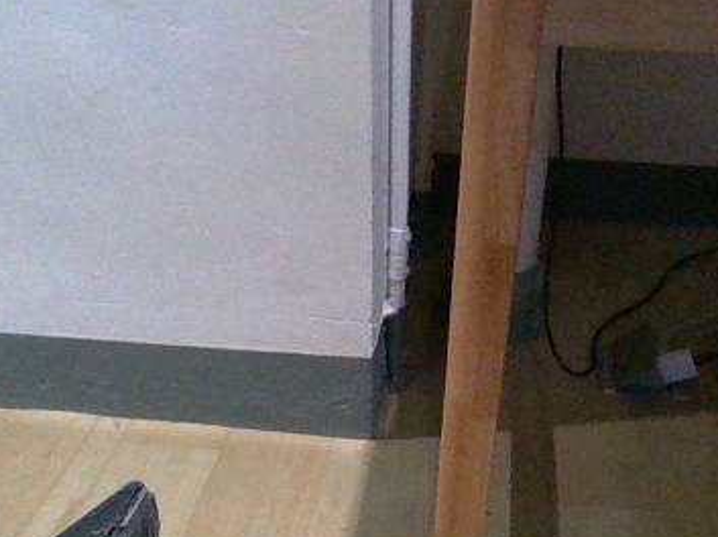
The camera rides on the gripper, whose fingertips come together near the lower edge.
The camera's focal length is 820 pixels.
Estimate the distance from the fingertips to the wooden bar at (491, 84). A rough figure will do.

about 361 mm

